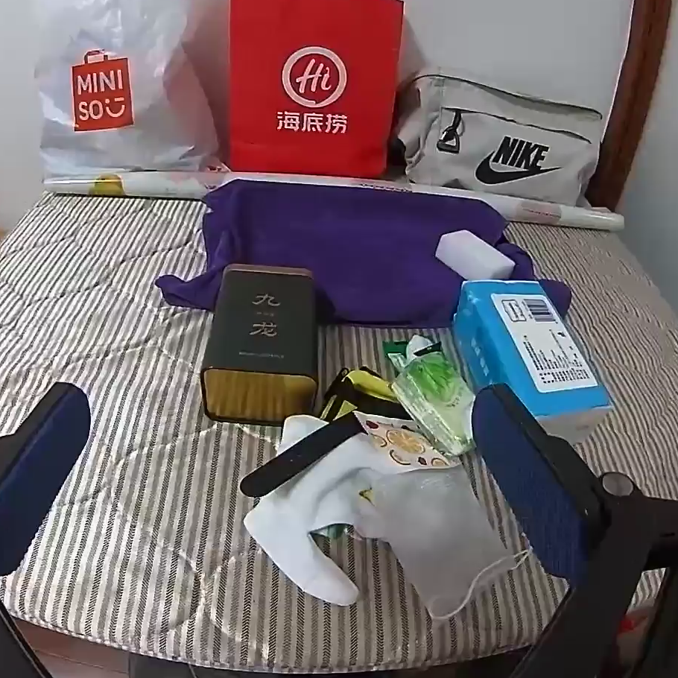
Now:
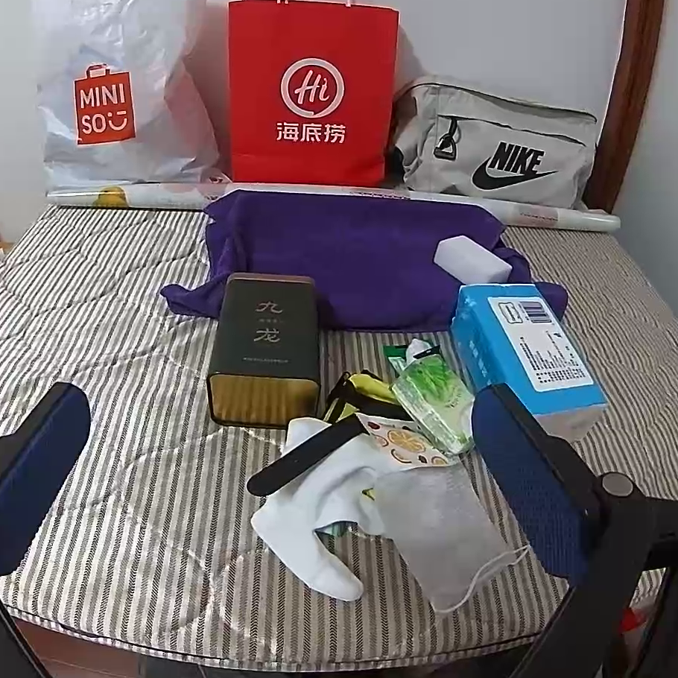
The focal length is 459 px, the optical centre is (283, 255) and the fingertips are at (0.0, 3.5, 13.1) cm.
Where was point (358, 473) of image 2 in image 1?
[356, 474]
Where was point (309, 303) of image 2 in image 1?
[308, 297]
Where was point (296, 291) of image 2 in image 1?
[294, 284]
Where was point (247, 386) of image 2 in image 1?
[242, 381]
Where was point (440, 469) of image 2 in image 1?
[440, 471]
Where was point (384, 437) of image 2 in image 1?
[382, 437]
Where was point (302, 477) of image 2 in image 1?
[298, 478]
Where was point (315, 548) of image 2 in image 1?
[310, 551]
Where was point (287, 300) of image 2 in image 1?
[285, 293]
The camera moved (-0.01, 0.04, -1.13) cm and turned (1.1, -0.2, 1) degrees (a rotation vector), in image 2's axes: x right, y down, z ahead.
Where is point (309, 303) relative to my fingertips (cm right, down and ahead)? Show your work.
Match in image 1: (308, 297)
Lens distortion: small
With the camera's turn undone = (308, 297) rotated by (-1.1, 0.2, -1) degrees = (310, 305)
Parallax in y = 305 - 303 = 2 px, too small to triangulate
Depth by eye ≈ 37.3 cm
Right of the camera = (x - centre x) × depth / focal length = (309 - 283) × 37.3 / 459 = 2.1 cm
Down from the camera = (y - centre y) × depth / focal length = (303 - 255) × 37.3 / 459 = 3.9 cm
From the fingertips = (right, down, depth) - fingertips = (2.1, 3.9, 37.3) - (0.0, 3.5, 13.1) = (2.1, 0.4, 24.2) cm
Would closing now pinch that exact spot? no
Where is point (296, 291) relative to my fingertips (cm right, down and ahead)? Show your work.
Match in image 1: (294, 284)
Lens distortion: small
With the camera's turn undone = (294, 284) rotated by (-1.1, 0.2, -1) degrees = (296, 293)
Parallax in y = 293 - 291 = 2 px, too small to triangulate
Depth by eye ≈ 38.4 cm
Right of the camera = (x - centre x) × depth / focal length = (296 - 283) × 38.4 / 459 = 1.1 cm
Down from the camera = (y - centre y) × depth / focal length = (291 - 255) × 38.4 / 459 = 3.0 cm
From the fingertips = (right, down, depth) - fingertips = (1.1, 3.0, 38.4) - (0.0, 3.5, 13.1) = (1.1, -0.5, 25.3) cm
Would closing now pinch that exact spot? no
